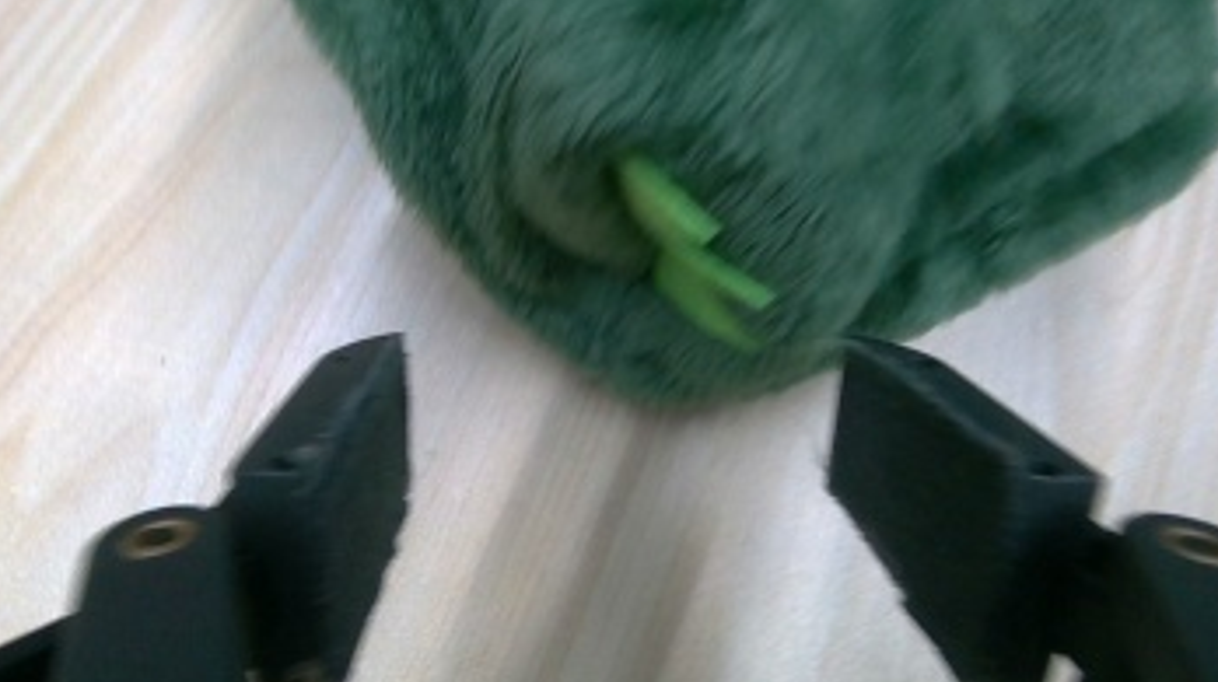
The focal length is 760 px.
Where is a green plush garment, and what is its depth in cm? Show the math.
Location: (925, 96)
Opposite edges: (386, 162), (1198, 162)
Apparent size = 1198 - 386 = 812 px
True size ≈ 12.0 cm
Depth = focal length × true size / apparent size = 760 × 12.0 / 812 = 11.2 cm
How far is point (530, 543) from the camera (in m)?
0.138
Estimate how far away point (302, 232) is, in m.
0.156
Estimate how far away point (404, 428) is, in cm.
9.8
